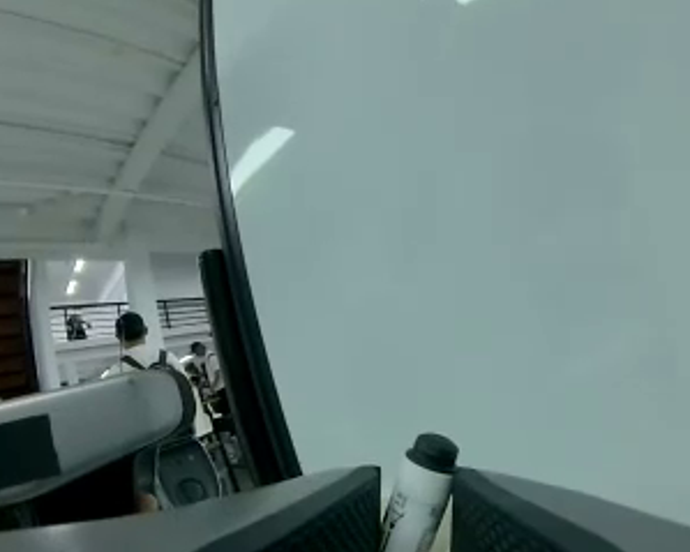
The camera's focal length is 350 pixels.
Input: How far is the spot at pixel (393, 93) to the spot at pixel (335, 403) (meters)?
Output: 0.156 m
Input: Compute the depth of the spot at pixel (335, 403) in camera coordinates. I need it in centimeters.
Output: 17.7 cm
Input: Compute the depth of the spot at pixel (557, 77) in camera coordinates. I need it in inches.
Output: 4.2 in
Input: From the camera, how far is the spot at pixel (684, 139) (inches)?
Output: 3.1 in
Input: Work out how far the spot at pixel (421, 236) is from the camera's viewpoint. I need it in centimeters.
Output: 14.4 cm
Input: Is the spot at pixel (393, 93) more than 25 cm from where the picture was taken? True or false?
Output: false
